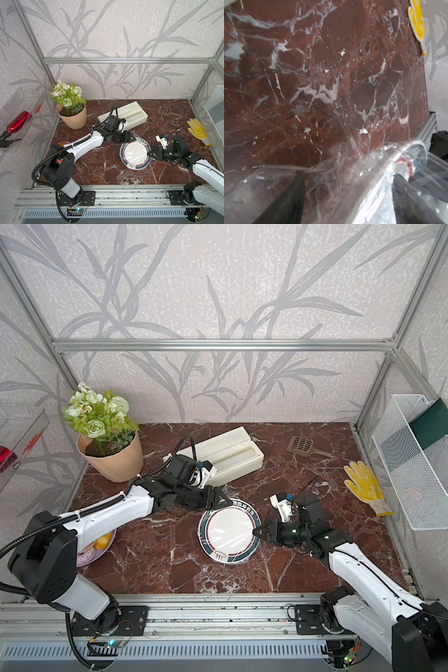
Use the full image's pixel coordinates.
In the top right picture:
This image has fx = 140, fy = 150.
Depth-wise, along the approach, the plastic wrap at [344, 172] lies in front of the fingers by 11.5cm.
